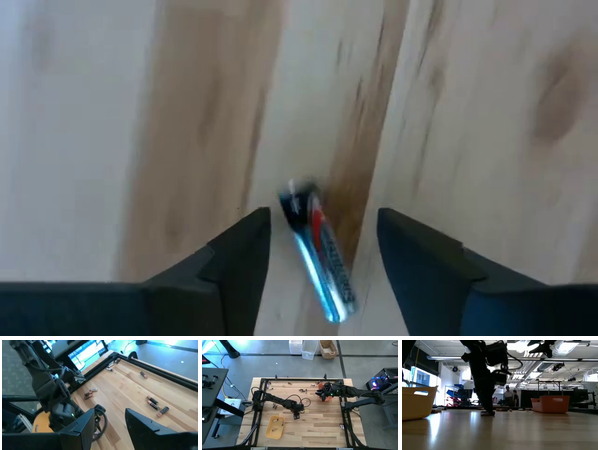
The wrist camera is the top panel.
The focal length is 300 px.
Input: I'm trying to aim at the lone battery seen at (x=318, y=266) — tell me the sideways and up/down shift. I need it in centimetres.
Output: left 0.4 cm, down 1.1 cm
